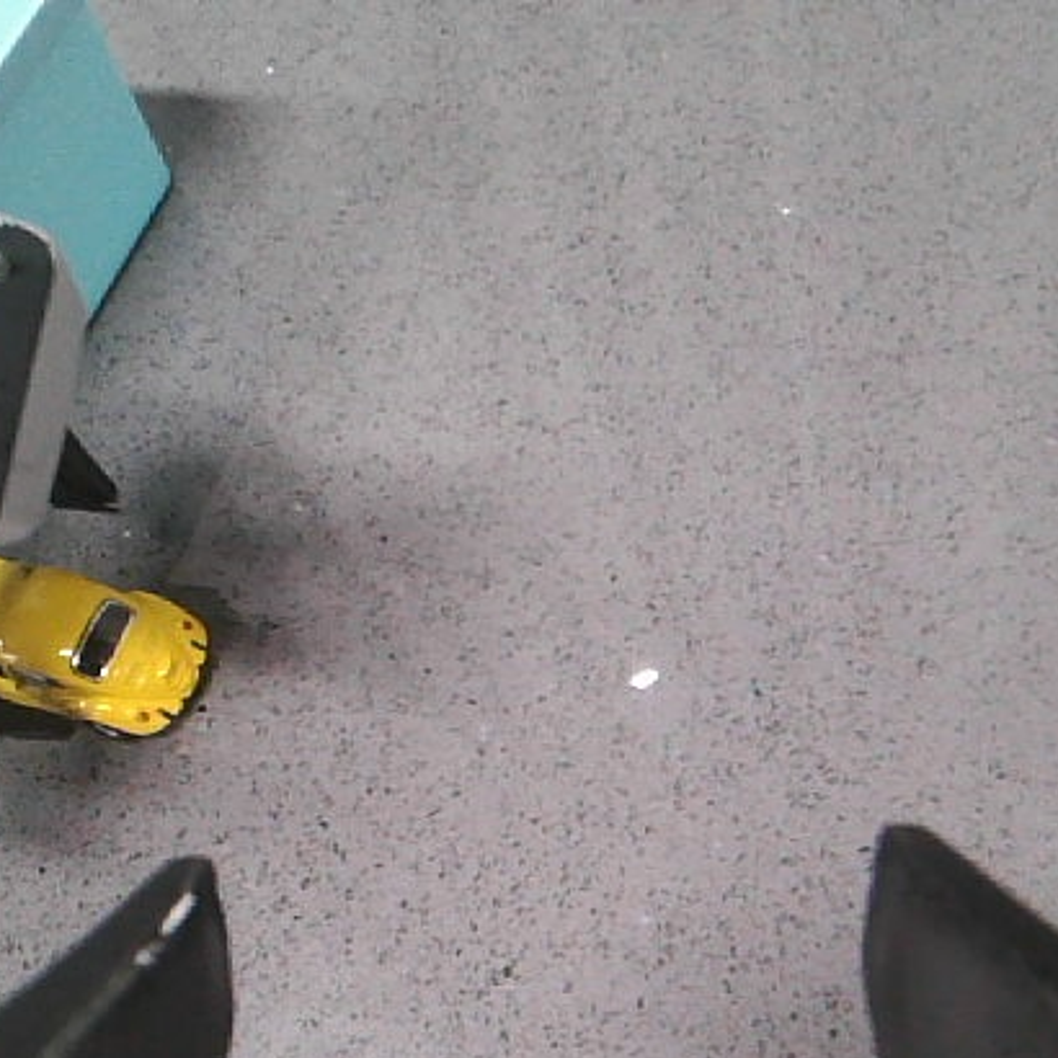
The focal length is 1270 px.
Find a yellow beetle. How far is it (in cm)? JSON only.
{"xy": [63, 643], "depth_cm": 39.5}
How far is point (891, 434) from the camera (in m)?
0.408
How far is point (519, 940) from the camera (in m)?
0.355
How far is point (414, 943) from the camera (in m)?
0.362
